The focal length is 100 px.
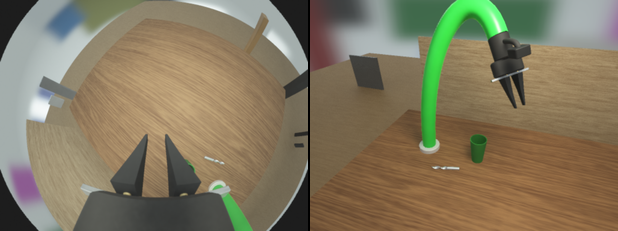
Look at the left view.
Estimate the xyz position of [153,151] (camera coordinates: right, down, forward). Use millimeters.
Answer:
(-3, 166, 444)

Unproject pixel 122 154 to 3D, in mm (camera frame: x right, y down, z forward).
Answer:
(-164, 199, 477)

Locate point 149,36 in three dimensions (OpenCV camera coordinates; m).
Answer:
(-0.031, -0.592, 0.602)

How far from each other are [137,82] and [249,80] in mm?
671

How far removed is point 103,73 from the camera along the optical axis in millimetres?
628

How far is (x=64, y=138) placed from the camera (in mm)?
608

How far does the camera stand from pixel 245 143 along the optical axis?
338 millimetres

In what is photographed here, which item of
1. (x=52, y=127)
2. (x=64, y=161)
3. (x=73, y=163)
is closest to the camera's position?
(x=64, y=161)

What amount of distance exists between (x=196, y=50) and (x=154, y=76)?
1.034 feet

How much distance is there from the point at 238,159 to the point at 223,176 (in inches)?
4.40

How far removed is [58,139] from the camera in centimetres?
53.1

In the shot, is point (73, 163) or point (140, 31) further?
point (140, 31)

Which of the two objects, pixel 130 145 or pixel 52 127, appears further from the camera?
pixel 52 127

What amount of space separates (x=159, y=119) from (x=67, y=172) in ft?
2.164

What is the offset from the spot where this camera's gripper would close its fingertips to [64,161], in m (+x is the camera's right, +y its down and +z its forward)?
(-0.603, 0.280, 0.295)

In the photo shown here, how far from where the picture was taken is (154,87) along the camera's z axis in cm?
50.4

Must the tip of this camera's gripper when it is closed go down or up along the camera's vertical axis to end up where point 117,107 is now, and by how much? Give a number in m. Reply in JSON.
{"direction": "up", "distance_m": 0.073}

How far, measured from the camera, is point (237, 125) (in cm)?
36.8

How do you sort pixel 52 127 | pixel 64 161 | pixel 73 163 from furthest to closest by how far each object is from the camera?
pixel 52 127
pixel 73 163
pixel 64 161

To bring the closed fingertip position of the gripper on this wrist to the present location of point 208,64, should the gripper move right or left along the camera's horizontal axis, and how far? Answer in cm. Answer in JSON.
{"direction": "right", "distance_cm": 30.0}

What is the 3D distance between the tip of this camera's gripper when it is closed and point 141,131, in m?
0.340

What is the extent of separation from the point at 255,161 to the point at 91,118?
3.258 ft

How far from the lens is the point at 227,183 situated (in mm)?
322

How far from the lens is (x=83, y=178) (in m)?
0.457

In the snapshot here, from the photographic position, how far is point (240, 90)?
38.9 centimetres

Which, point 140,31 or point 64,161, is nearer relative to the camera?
point 64,161

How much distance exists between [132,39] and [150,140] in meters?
0.759
